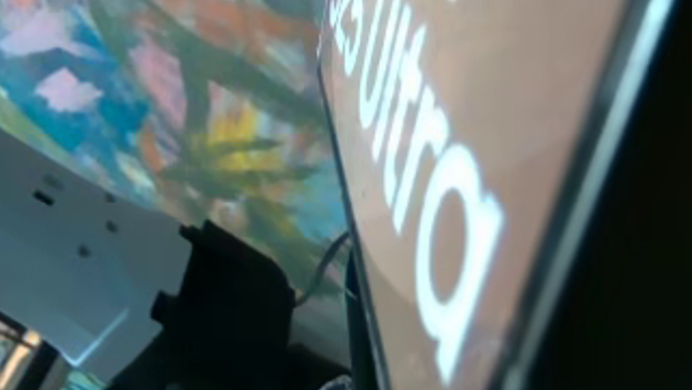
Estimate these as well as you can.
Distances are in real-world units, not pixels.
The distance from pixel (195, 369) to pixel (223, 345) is 16 millimetres.
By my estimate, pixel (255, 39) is 1001 millimetres from the camera.
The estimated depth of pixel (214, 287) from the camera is 322 millimetres.
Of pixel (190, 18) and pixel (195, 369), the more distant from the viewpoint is pixel (190, 18).
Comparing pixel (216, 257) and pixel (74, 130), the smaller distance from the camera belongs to pixel (216, 257).
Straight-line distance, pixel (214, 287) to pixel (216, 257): 15 millimetres.
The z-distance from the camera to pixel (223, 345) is 317 millimetres.
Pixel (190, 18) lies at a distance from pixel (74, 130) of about 443 millimetres.
